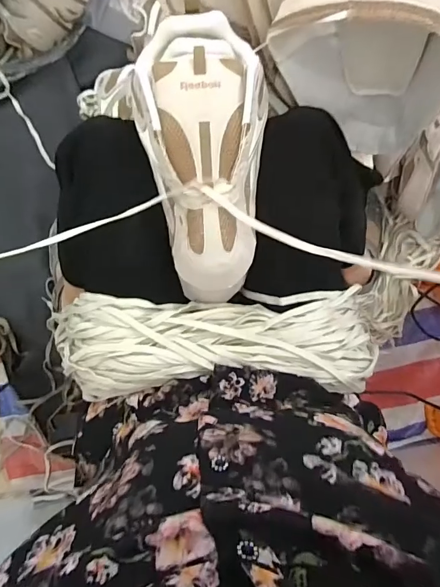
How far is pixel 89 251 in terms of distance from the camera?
1.543ft

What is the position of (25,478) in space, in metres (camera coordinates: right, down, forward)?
(-0.379, 0.359, 0.773)

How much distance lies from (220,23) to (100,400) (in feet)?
1.40

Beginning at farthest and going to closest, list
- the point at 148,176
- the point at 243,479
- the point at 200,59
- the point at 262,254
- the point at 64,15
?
the point at 64,15 → the point at 262,254 → the point at 148,176 → the point at 200,59 → the point at 243,479

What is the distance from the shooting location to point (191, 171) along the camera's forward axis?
0.40m

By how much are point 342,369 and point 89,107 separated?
1.955 ft

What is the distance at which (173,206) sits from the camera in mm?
440

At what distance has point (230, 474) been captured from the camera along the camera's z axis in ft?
0.89

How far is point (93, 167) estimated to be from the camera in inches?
17.16

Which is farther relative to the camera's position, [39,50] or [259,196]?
[39,50]

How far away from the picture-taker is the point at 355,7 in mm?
316

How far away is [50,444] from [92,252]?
492mm

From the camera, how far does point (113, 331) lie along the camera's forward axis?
441 millimetres

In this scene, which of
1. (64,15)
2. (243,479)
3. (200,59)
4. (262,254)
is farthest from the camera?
(64,15)

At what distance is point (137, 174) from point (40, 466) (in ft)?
2.06

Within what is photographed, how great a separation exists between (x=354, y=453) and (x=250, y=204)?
27.8cm

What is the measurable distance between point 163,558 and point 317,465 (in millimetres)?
109

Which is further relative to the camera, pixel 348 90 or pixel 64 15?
pixel 64 15

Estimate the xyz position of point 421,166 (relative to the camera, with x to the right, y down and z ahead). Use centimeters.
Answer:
(32.1, -20.1, 63.2)

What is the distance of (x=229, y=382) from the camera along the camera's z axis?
1.323ft

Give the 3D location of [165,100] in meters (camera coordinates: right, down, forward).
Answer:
(-0.052, -0.183, 0.377)

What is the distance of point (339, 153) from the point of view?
45.5 centimetres

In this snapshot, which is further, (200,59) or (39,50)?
(39,50)
